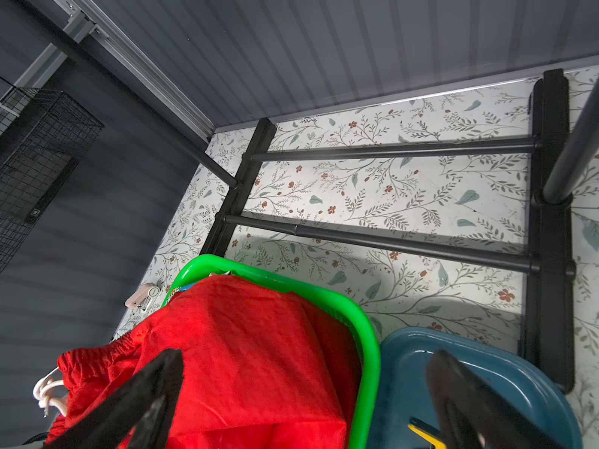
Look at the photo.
Seen from the wrist camera, the red shorts at (239, 350) is offset from the fingertips by 0.061 m left.
In camera coordinates, the red shorts at (239, 350) has a depth of 0.218 m.
